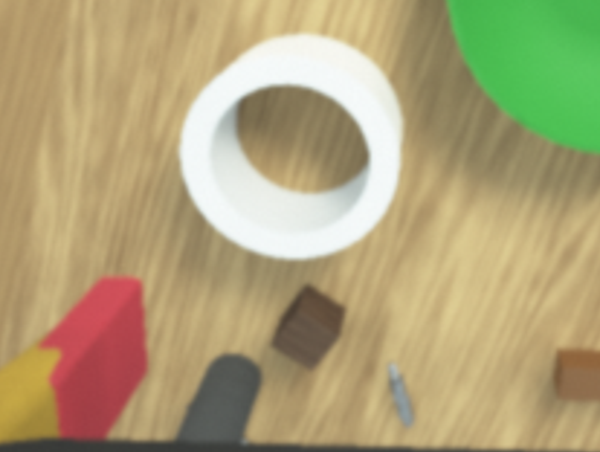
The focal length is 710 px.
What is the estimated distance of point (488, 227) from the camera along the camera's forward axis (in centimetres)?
39.2

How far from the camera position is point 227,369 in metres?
0.441

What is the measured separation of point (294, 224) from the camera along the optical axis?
36.8 cm

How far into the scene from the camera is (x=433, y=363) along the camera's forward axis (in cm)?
43.7

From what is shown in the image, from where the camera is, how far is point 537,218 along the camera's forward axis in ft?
1.262

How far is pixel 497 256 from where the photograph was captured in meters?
0.399
